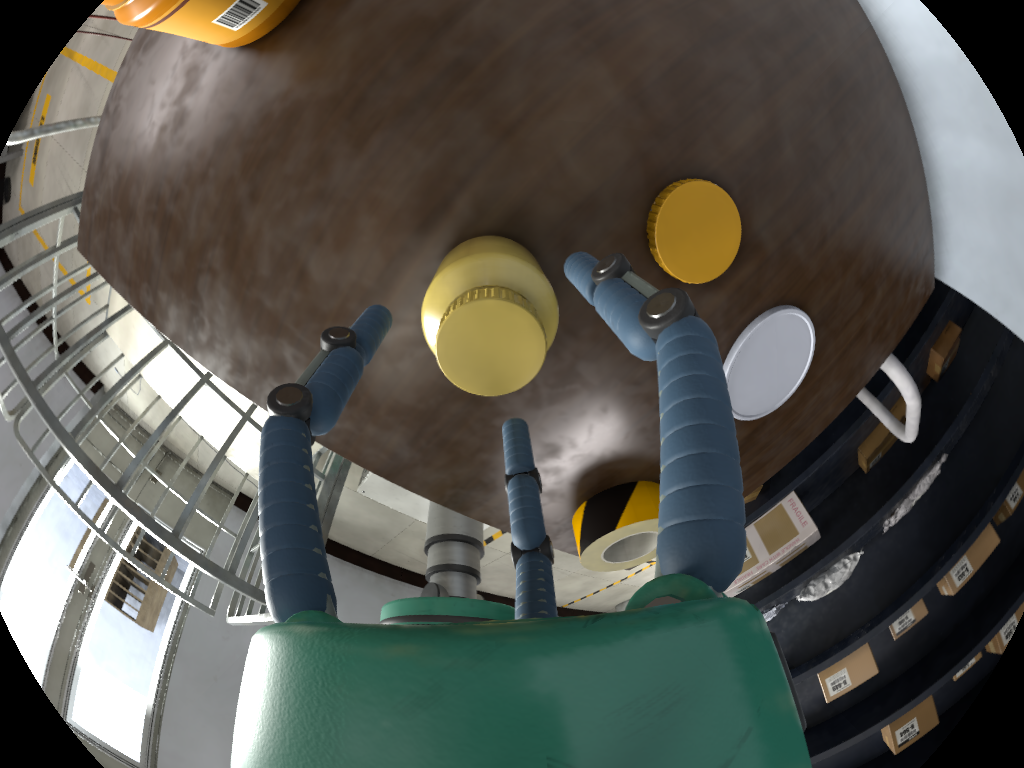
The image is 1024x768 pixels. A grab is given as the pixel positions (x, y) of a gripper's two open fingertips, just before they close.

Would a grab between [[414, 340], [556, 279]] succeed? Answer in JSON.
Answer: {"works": true}

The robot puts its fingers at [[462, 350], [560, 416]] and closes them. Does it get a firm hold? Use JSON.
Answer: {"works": false, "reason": "finger_hits_object"}

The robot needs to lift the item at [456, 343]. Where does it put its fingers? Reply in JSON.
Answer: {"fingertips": [[411, 316], [569, 313]]}

